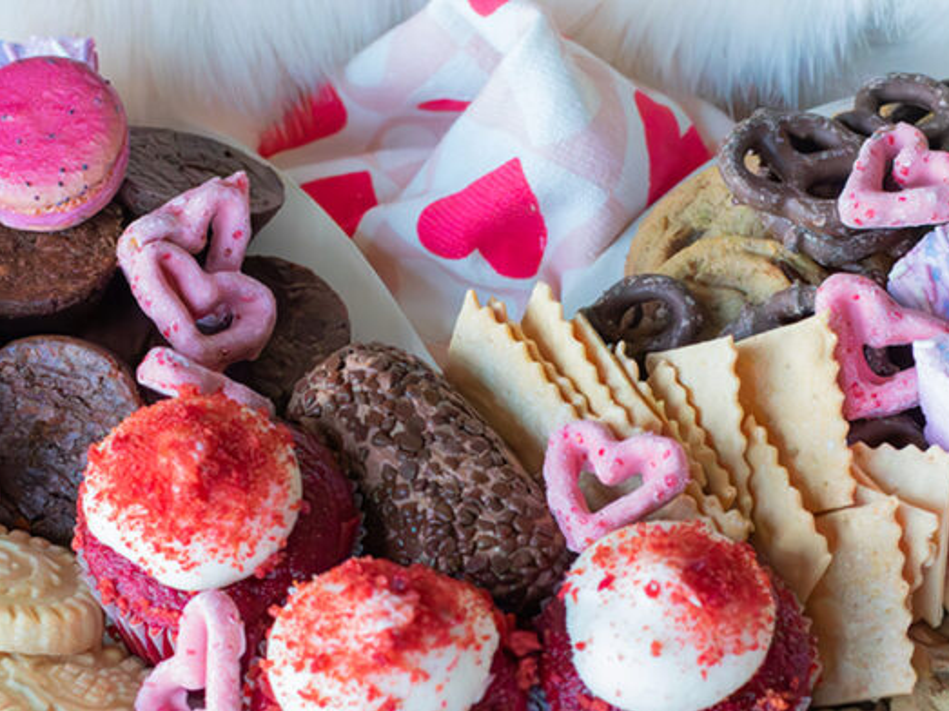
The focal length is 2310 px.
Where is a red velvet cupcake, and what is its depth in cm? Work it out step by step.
Pixel: (207, 517)
Opposite edges: (77, 550), (345, 481)
Size in pixels = sqrt((345 - 77)**2 + (550 - 481)**2) = 277 px
Real size ~ 6.6 cm
Distance = focal length * real size / size in pixels = 2310 * 6.6 / 277 = 55.0 cm
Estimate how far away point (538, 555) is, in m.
0.566
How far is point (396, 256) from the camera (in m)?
0.742
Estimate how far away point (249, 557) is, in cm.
55.1
